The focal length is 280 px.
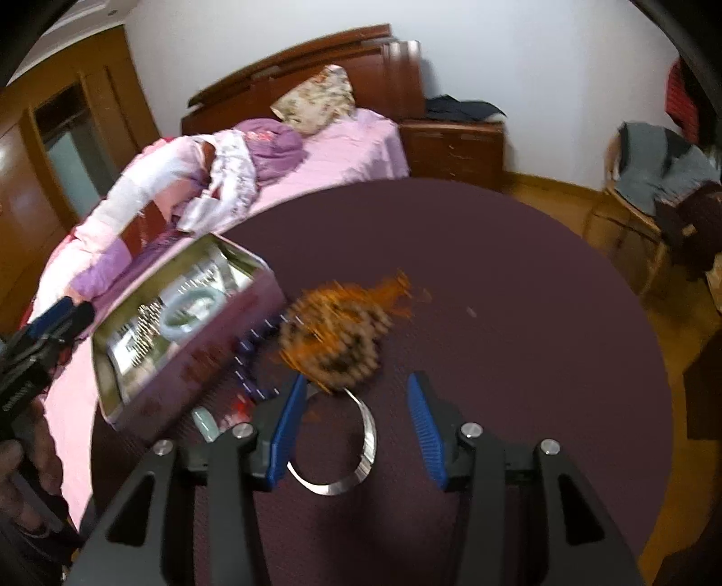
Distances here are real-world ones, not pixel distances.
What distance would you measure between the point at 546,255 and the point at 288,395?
26.2 cm

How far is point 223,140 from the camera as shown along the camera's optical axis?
0.820m

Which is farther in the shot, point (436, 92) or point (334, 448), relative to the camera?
point (436, 92)

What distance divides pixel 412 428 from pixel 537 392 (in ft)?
0.289

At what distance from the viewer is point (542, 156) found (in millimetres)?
1233

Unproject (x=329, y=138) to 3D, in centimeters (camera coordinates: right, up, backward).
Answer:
(-10.8, 82.0, -115.3)

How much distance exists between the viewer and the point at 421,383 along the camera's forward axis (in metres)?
0.104

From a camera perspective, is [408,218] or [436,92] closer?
[408,218]

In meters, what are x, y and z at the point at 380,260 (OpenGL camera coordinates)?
(0.028, 0.046, -0.264)

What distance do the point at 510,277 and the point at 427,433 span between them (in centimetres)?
18.6

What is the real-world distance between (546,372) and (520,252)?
0.423 feet

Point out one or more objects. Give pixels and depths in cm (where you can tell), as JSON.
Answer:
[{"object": "round maroon table", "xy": [519, 271], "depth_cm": 21.6}, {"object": "silver bangle", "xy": [368, 440]}]

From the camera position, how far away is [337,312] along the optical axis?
203 mm

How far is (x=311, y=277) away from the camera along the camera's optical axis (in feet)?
0.883

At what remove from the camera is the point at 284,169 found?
0.916 m

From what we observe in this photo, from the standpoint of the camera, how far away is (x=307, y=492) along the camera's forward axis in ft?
0.462

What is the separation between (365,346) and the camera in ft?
0.621

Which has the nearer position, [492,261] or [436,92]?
[492,261]
